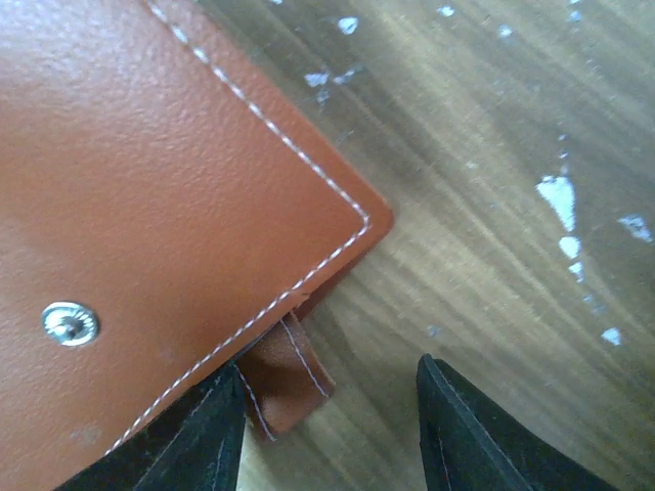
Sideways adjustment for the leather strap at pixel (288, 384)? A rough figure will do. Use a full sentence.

The TCP must translate sideways to align with the leather strap at pixel (288, 384), by 0.01 m to the left.

